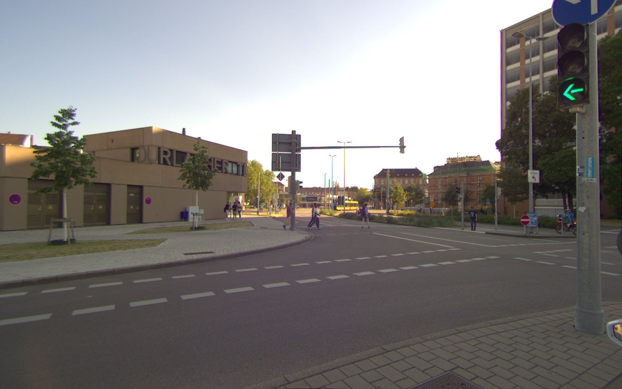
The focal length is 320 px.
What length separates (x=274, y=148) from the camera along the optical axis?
2068cm

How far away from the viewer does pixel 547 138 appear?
3518 cm

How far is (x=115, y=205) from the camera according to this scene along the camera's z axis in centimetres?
2315

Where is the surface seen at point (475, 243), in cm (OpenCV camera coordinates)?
(621, 172, 1224)

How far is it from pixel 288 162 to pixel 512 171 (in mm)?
28077

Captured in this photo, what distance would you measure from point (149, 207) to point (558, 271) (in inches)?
1035

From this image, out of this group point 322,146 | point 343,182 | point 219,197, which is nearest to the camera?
point 322,146

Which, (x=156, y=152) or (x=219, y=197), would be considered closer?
(x=156, y=152)

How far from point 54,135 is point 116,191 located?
10089 mm

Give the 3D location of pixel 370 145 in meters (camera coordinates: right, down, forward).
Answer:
(3.91, -3.40, 22.01)

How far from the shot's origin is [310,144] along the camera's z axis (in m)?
20.8

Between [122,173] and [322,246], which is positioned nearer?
[322,246]

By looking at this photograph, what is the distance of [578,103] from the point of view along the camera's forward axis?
340cm

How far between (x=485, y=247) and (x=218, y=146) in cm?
2784

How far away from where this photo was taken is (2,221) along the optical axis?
56.8 feet

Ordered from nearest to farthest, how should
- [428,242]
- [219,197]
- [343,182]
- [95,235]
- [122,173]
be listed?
[428,242] → [95,235] → [122,173] → [219,197] → [343,182]

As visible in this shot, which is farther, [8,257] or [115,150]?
[115,150]

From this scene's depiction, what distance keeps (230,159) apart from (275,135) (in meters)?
15.9

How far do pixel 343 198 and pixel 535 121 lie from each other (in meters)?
28.3

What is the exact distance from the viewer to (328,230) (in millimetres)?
18595

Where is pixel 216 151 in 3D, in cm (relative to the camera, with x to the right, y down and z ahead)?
(-996, -447, 3271)

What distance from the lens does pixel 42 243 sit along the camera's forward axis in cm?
1304

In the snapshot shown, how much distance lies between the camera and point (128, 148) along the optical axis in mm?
26752
